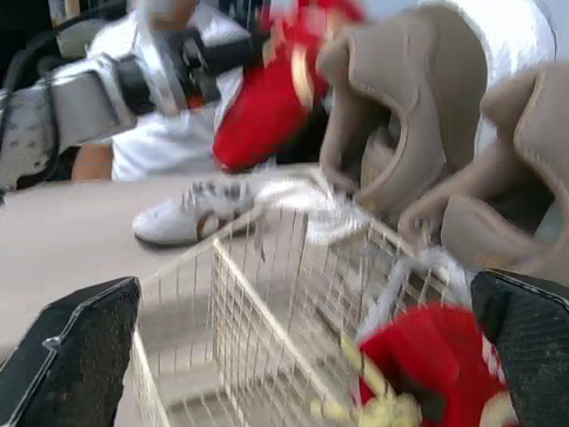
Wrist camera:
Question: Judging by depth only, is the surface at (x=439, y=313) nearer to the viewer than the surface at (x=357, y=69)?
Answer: Yes.

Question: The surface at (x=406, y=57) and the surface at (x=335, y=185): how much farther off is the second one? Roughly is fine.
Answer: ~5 centimeters.

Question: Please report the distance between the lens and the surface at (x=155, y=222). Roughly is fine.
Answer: ~53 centimeters.

